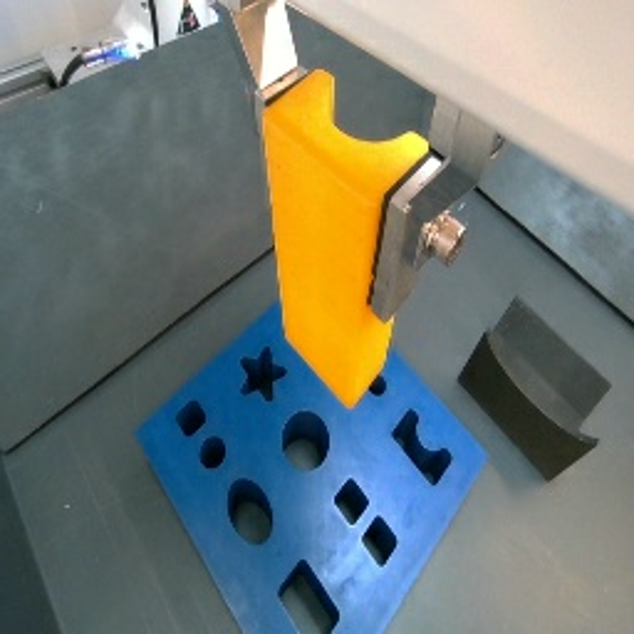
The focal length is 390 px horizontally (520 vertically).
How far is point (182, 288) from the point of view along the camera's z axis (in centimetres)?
44.6

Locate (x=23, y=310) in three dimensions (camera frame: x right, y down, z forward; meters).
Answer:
(-0.267, -0.006, 0.358)

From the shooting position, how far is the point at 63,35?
0.704 m

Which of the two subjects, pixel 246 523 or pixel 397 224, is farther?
pixel 246 523

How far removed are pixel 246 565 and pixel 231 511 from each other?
1.93 inches

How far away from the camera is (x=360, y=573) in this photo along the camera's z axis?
11.87 inches

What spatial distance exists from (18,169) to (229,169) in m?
0.206

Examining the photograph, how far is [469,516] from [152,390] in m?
0.337

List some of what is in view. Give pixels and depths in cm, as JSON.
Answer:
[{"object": "blue board", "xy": [258, 508], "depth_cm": 36.0}]

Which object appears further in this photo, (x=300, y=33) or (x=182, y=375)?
(x=300, y=33)

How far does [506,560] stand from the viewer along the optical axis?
0.359 meters

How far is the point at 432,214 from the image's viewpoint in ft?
0.323

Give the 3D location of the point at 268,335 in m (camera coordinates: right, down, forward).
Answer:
(-0.041, 0.012, 0.393)

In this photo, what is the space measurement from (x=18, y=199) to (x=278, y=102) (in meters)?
0.335

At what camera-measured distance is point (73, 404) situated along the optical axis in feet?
1.308

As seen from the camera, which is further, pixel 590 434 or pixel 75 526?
pixel 590 434

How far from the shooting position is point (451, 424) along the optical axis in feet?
1.192

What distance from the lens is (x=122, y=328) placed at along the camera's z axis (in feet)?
1.358
